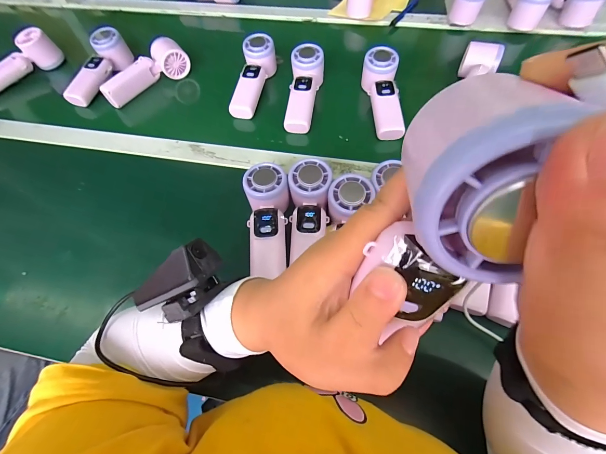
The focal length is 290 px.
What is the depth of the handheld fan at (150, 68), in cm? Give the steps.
Endpoints: (113, 106), (181, 47)
Physical size ≈ 16.8 cm
Size in the image = √((181 - 113)² + (106 - 47)²) = 90 px
Depth = focal length · physical size / size in the image = 290 · 16.8 / 90 = 54.1 cm
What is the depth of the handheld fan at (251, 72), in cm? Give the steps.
Endpoints: (264, 33), (245, 119)
Physical size ≈ 15.9 cm
Size in the image = √((264 - 245)² + (119 - 33)²) = 88 px
Depth = focal length · physical size / size in the image = 290 · 15.9 / 88 = 52.4 cm
